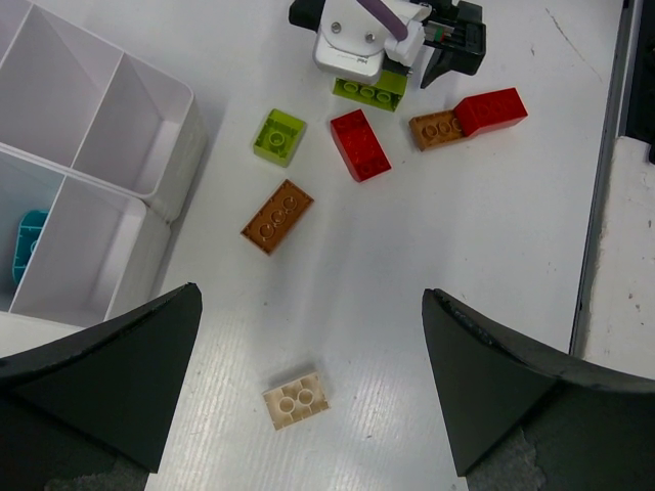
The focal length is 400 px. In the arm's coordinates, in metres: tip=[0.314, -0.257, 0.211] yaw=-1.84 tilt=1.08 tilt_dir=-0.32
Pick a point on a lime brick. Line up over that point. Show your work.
Lime brick: at (278, 136)
Where the gripper would land: (300, 313)
Error right in the image ≈ -0.023 m
Error up in the image ≈ 0.154 m
Image right, in the arm's axes = (cos(yaw), sin(yaw)) = (cos(-1.84), sin(-1.84)) = (-0.266, -0.964)
Image up, in the arm's axes = (-sin(yaw), cos(yaw)) = (0.964, -0.266)
Move = error right × image right + error up × image up = -0.023 × (-0.266, -0.964) + 0.154 × (0.964, -0.266) = (0.155, -0.019) m
Goal = tip + move = (0.314, -0.257) + (0.155, -0.019) = (0.469, -0.276) m
Distance to move = √(0.155² + (-0.019)²) = 0.156 m
Already lined up (within 0.02 m)? 0.156 ≥ 0.02, so no
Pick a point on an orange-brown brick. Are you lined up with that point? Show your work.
Orange-brown brick: at (277, 215)
Where the gripper would land: (300, 313)
Error right in the image ≈ -0.022 m
Error up in the image ≈ 0.084 m
Image right, in the arm's axes = (cos(yaw), sin(yaw)) = (cos(-1.84), sin(-1.84)) = (-0.266, -0.964)
Image up, in the arm's axes = (-sin(yaw), cos(yaw)) = (0.964, -0.266)
Move = error right × image right + error up × image up = -0.022 × (-0.266, -0.964) + 0.084 × (0.964, -0.266) = (0.087, -0.001) m
Goal = tip + move = (0.314, -0.257) + (0.087, -0.001) = (0.401, -0.258) m
Distance to move = √(0.087² + (-0.001)²) = 0.087 m
Lined up (within 0.02 m)? 0.087 ≥ 0.02, so no
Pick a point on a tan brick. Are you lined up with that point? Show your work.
Tan brick: at (298, 397)
Where the gripper would land: (300, 313)
Error right in the image ≈ 0.000 m
Error up in the image ≈ -0.066 m
Image right, in the arm's axes = (cos(yaw), sin(yaw)) = (cos(-1.84), sin(-1.84)) = (-0.266, -0.964)
Image up, in the arm's axes = (-sin(yaw), cos(yaw)) = (0.964, -0.266)
Move = error right × image right + error up × image up = 0.000 × (-0.266, -0.964) + (-0.066) × (0.964, -0.266) = (-0.064, 0.018) m
Goal = tip + move = (0.314, -0.257) + (-0.064, 0.018) = (0.250, -0.239) m
Distance to move = √((-0.064)² + 0.018²) = 0.066 m
Lined up (within 0.02 m)? 0.066 ≥ 0.02, so no
